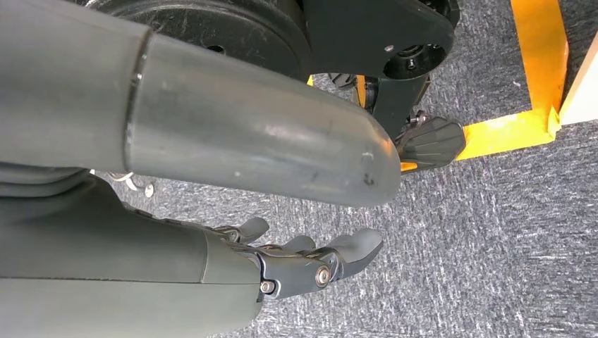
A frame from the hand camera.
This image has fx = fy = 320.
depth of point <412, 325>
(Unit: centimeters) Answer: 67.6
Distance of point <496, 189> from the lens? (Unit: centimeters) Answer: 62.3
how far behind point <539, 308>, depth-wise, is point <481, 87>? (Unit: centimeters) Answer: 10.2
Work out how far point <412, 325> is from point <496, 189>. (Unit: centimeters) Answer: 33.7
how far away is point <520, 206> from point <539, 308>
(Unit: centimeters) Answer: 18.5
